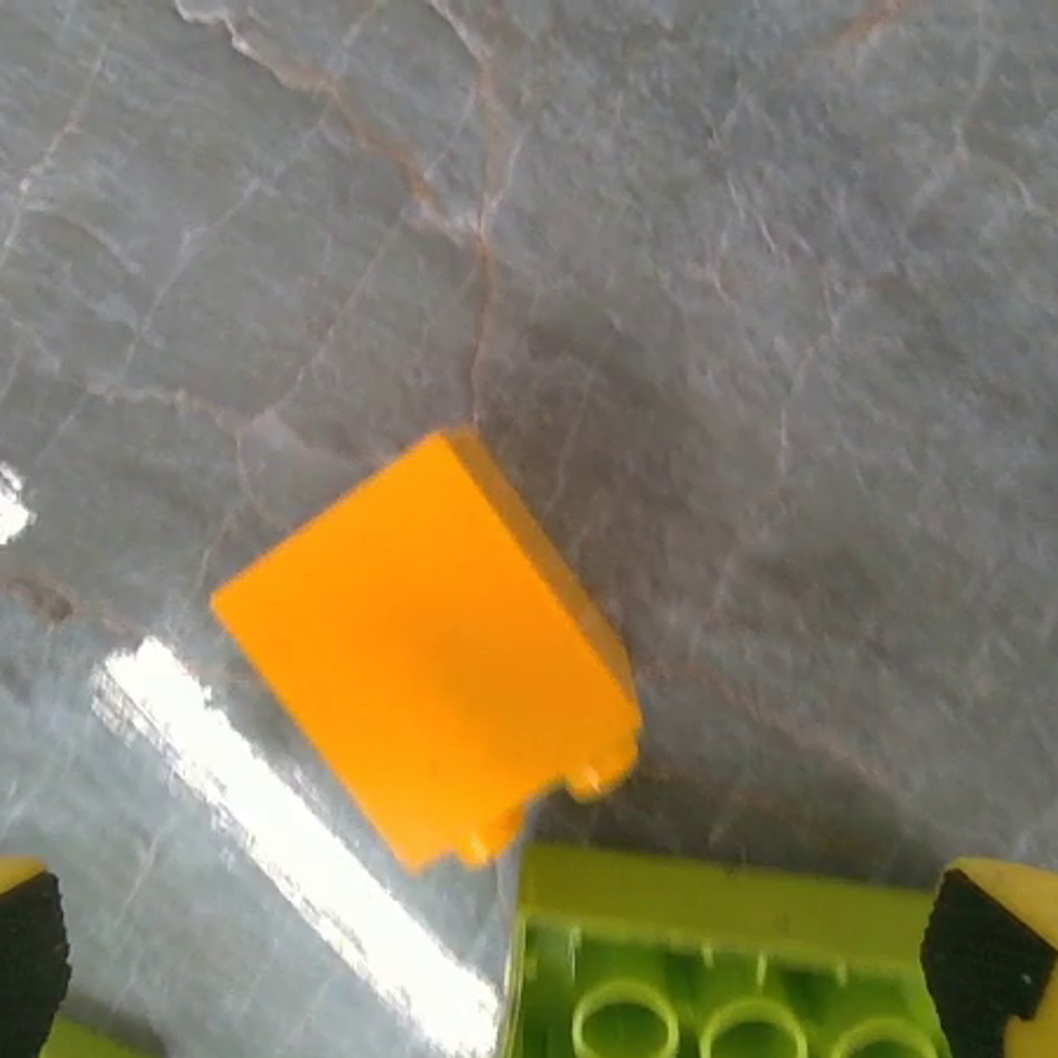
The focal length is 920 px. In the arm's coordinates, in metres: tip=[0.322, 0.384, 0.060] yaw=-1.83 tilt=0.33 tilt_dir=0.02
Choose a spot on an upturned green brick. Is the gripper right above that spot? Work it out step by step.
Upturned green brick: pixel (740, 1021)
Going straight down, the gripper lands at: (503, 848)
Gap right in the picture ≈ 0.030 m
Gap up in the picture ≈ -0.028 m
Picture right, in the arm's axes = (cos(yaw), sin(yaw)) = (cos(-1.83), sin(-1.83)) = (-0.256, -0.967)
Picture up, in the arm's axes = (-sin(yaw), cos(yaw)) = (0.967, -0.256)
Move = gap right * picture right + gap up * picture up = 0.030 * (-0.256, -0.967) + (-0.028) * (0.967, -0.256) = (-0.035, -0.022) m
New position = tip + move = (0.322, 0.384) + (-0.035, -0.022) = (0.287, 0.362) m
Length of the move = sqrt((-0.035)^2 + (-0.022)^2) = 0.041 m
Lined up (within 0.02 m)? 0.041 >= 0.02, so no
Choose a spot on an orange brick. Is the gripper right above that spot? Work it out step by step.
Orange brick: pixel (430, 665)
Going straight down, the gripper lands at: (503, 848)
Gap right in the picture ≈ -0.008 m
Gap up in the picture ≈ 0.023 m
Picture right, in the arm's axes = (cos(yaw), sin(yaw)) = (cos(-1.83), sin(-1.83)) = (-0.256, -0.967)
Picture up, in the arm's axes = (-sin(yaw), cos(yaw)) = (0.967, -0.256)
Move = gap right * picture right + gap up * picture up = -0.008 * (-0.256, -0.967) + 0.023 * (0.967, -0.256) = (0.024, 0.002) m
New position = tip + move = (0.322, 0.384) + (0.024, 0.002) = (0.346, 0.386) m
Length of the move = sqrt(0.024^2 + 0.002^2) = 0.024 m
Lined up (within 0.02 m)? 0.024 >= 0.02, so no
